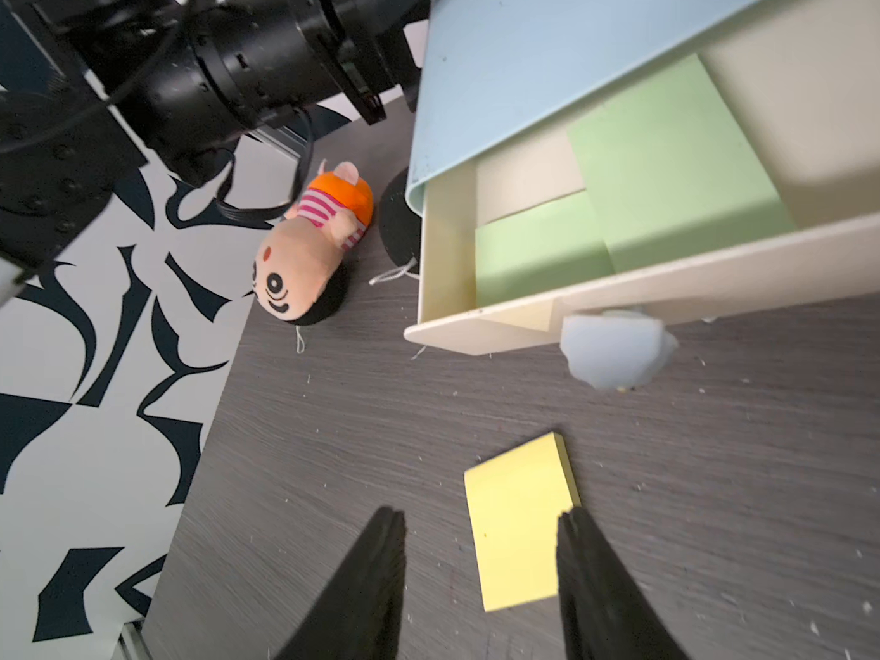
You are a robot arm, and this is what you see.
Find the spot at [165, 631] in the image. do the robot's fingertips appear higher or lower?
higher
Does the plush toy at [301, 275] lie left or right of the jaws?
left
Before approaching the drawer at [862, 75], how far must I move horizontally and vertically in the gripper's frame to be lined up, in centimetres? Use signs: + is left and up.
-12.3, 8.2
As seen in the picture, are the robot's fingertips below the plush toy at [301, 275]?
yes
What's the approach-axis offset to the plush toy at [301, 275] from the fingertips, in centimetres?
34.4
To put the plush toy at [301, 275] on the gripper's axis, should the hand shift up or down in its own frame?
down
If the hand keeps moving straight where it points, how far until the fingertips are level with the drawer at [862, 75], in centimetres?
9.4
